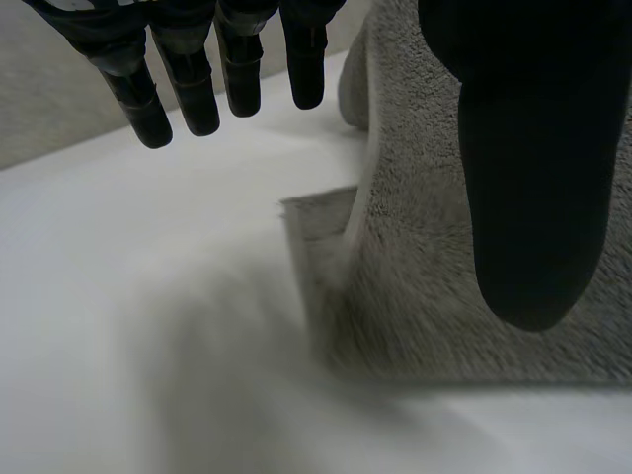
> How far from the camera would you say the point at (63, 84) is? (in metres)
Close to 0.611 m.
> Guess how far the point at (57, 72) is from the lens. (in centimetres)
About 60.2 cm from the camera.
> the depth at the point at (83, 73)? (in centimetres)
Approximately 62.3 cm.
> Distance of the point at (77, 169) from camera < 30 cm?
No.
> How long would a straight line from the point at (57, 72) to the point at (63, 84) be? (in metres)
roughly 0.018 m
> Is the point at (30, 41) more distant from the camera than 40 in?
No.
